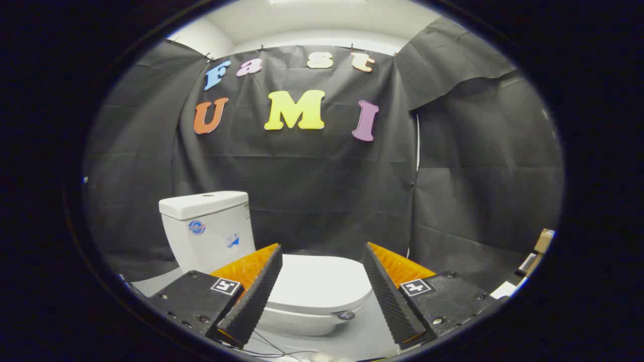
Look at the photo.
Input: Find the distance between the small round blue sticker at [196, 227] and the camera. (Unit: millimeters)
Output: 301
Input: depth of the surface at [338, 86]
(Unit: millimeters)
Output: 946
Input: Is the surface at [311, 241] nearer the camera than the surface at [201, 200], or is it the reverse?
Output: surface at [201, 200]
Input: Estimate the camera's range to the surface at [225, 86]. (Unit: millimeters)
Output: 890
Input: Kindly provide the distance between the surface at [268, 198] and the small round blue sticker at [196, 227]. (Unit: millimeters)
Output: 758
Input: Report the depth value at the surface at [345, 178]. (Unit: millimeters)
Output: 1081
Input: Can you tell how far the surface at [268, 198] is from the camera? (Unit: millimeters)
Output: 1056
